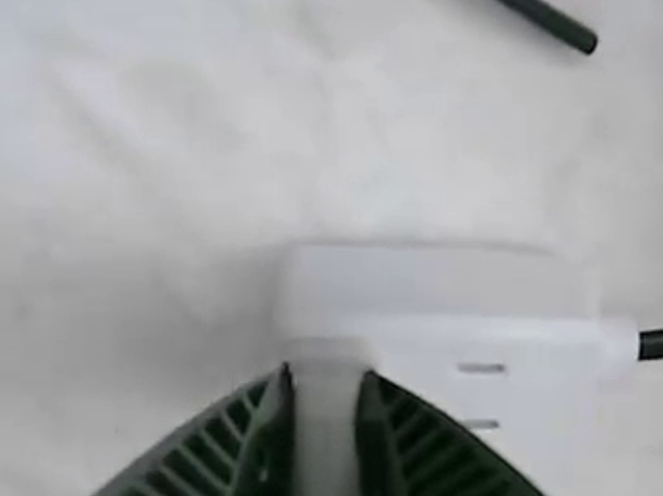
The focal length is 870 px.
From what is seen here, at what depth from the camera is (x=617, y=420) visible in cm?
14.6

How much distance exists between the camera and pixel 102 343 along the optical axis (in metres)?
0.132

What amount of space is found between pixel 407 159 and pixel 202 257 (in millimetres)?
32

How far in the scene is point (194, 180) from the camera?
115 millimetres

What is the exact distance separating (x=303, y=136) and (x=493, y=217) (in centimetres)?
3.0

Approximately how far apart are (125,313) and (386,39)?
56 mm

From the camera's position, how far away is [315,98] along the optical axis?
0.356 feet

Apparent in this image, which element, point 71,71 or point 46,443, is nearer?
point 71,71

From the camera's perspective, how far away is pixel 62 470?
5.82 inches

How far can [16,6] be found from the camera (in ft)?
0.326

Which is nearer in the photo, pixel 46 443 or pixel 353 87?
pixel 353 87

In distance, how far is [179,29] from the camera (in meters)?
0.102

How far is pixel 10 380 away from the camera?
13.5cm

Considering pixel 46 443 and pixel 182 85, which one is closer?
pixel 182 85

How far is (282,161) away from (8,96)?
1.36 inches

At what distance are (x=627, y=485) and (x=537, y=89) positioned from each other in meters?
0.083

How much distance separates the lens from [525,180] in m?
0.118

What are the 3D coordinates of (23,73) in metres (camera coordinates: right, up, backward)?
(-0.037, 0.021, -0.105)

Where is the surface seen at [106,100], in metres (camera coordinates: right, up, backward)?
(-0.028, 0.018, -0.107)

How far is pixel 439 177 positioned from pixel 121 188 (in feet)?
0.139

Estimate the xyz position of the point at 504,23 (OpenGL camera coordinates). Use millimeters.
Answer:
(21, 27, -104)
